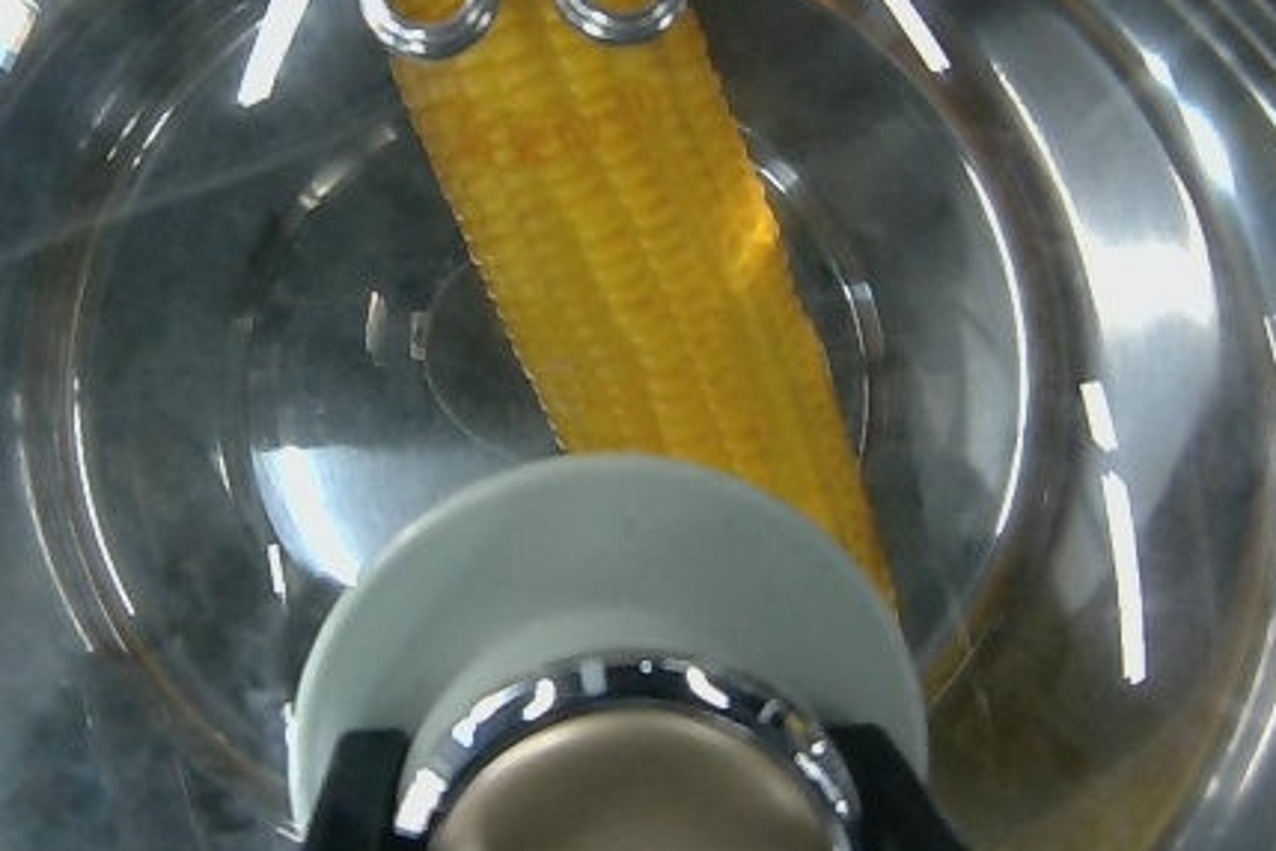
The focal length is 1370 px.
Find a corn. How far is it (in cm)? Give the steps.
Pixel: (596, 174)
Edges: (504, 327), (774, 218)
Apparent size = sqrt((774 - 504)^2 + (327 - 218)^2) = 291 px
Actual size: about 5.0 cm
Distance from the camera = focal length * actual size / apparent size = 1370 * 5.0 / 291 = 23.5 cm
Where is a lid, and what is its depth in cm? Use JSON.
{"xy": [99, 340], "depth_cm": 24.4}
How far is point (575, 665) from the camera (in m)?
0.134
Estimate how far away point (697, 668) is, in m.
0.132
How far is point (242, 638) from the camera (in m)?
0.272
